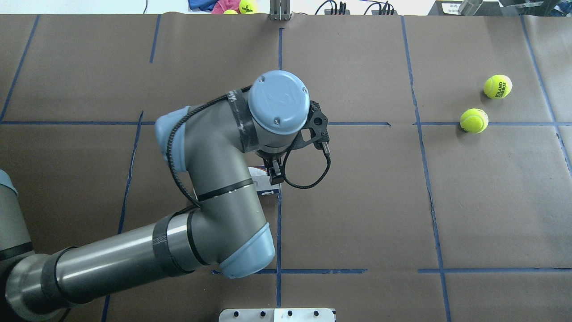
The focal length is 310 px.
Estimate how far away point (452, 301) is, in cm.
73.5
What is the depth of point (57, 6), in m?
1.182
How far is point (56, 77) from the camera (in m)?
0.940
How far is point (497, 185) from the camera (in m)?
0.832
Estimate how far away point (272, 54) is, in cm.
98.1
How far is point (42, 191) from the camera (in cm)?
81.9
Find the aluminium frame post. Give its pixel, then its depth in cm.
(279, 10), 99.0 cm
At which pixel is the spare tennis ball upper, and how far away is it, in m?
(246, 6), 1.124 m
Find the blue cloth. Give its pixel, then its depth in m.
(207, 5), 1.171 m
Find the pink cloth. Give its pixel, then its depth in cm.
(221, 6), 116.0 cm
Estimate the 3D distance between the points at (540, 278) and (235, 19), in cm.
111.7
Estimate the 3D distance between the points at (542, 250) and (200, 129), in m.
0.891
